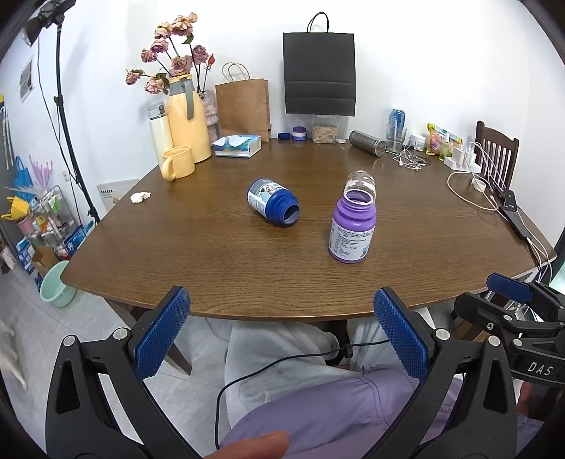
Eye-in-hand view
In the comparison between the point at (249,176) and the point at (202,339), the closer to the camera is the point at (249,176).
The point at (259,187) lies at roughly 39 cm from the camera.
The point at (184,348) appears at a camera distance of 89 cm.
The point at (421,119) sits 78 cm from the camera.
Of the two, the point at (192,219) and the point at (136,111), the farther is the point at (136,111).
The 3D distance between the point at (259,187) and the point at (202,339) comes to 92 cm.
